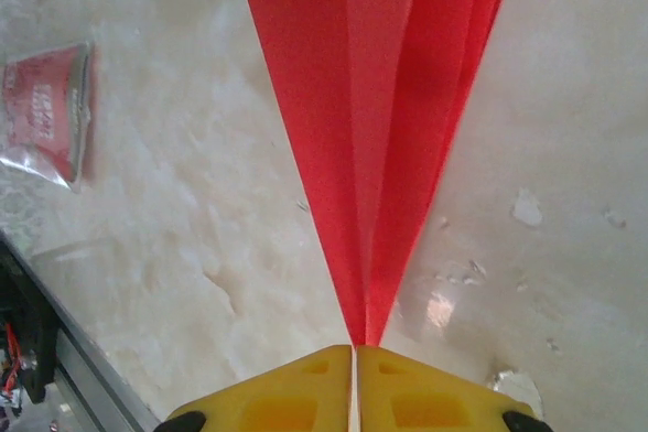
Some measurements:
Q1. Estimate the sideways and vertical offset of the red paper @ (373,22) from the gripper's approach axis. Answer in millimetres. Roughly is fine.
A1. The alignment correction needed for the red paper @ (373,22) in the gripper frame is 5 millimeters right and 66 millimeters up.

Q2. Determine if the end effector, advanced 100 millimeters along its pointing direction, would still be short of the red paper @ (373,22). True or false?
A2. False

